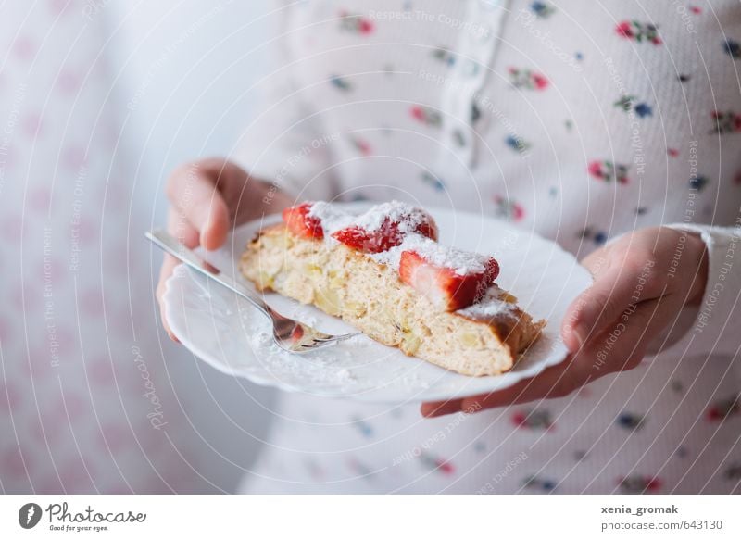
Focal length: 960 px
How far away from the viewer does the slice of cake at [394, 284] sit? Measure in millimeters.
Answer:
451 millimeters
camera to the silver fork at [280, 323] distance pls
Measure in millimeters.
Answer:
447 millimeters
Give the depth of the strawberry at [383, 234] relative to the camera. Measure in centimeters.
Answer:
44.9 centimeters
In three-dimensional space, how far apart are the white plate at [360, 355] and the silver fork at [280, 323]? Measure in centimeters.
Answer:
4.2 centimeters
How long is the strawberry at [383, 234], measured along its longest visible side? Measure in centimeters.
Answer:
4.9 centimeters
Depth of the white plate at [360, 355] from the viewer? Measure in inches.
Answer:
17.1 inches
